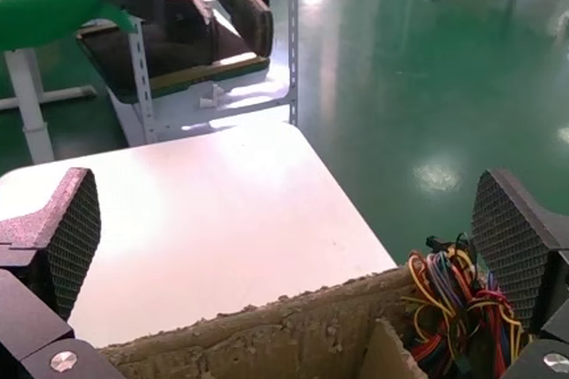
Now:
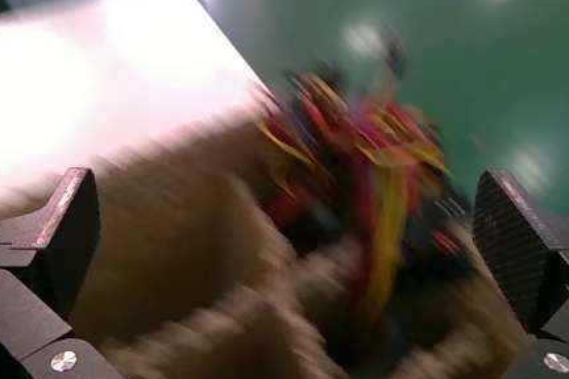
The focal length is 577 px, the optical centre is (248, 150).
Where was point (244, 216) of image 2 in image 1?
[388, 347]
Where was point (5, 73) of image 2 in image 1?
[142, 190]
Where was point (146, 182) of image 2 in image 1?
[312, 310]
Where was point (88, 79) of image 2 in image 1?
[213, 204]
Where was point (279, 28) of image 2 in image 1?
[364, 162]
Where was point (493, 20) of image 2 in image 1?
out of view
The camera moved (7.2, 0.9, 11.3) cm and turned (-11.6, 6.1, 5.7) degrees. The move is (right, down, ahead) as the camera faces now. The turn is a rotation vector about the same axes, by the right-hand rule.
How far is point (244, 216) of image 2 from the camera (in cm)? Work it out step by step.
Match in image 1: (388, 347)
Lens distortion: small
With the camera's turn undone = (388, 347) rotated by (11.6, -6.1, -5.7) degrees = (332, 210)
Shift in x = 332 − 244 = 88 px
Pixels from centre = 332 − 248 = 84 px
Depth = (focal length × move right − pixels from centre × move ahead) / shift = (577 × 7.2 − 84 × 11.3) / 88 = (4154.4 − 949.2) / 88 = 3205.2 / 88 = 36.4 cm
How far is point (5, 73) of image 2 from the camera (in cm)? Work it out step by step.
Match in image 1: (142, 190)
Lens distortion: small
With the camera's turn undone = (142, 190) rotated by (11.6, -6.1, -5.7) degrees = (75, 86)
Shift in x = 75 − 5 = 70 px
Pixels from centre = 75 − 248 = -173 px
Depth = (focal length × move right − pixels from centre × move ahead) / shift = (577 × 7.2 − (-173) × 11.3) / 70 = (4154.4 − (-1954.9)) / 70 = 6109.3 / 70 = 87.3 cm
